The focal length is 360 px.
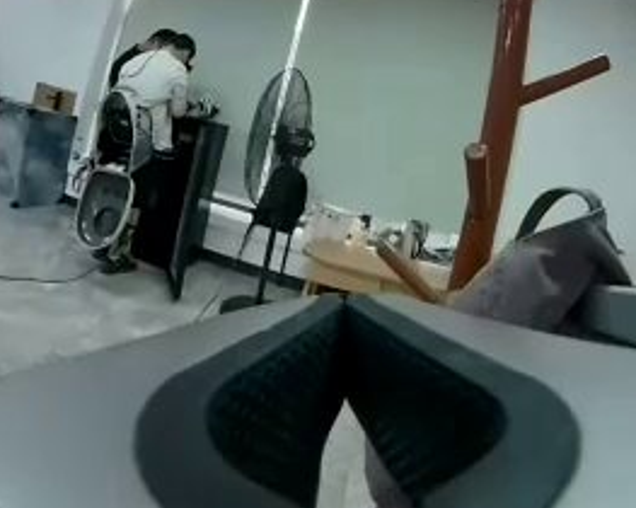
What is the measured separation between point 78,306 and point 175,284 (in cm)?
54.0

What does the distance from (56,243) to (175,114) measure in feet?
4.171

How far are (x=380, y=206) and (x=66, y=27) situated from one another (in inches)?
129.56

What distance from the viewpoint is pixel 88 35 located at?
8.446 ft

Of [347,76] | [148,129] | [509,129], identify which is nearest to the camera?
[509,129]

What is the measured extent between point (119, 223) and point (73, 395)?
2105 millimetres

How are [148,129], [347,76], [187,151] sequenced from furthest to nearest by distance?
[347,76] > [187,151] > [148,129]

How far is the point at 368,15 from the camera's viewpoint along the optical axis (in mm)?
2332

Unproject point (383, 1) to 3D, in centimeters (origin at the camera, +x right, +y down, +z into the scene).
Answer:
(49.9, -188.8, 227.9)

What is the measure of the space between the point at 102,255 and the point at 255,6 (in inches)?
85.77

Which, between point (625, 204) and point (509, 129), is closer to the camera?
point (509, 129)

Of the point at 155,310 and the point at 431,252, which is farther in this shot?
the point at 431,252

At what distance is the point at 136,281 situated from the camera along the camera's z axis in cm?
219.0

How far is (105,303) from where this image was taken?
6.138 feet

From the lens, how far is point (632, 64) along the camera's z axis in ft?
6.247

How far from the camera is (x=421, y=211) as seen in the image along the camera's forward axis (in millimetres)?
2662

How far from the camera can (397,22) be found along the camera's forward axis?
7.574 feet

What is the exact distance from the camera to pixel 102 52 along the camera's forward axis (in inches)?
102.74

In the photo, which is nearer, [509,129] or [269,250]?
[509,129]

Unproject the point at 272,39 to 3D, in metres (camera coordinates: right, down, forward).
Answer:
(-0.388, -1.639, 2.498)

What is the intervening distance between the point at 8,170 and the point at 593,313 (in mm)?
3444

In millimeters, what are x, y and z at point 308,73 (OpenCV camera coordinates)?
(-87, -1351, 2537)

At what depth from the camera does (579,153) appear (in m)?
2.199
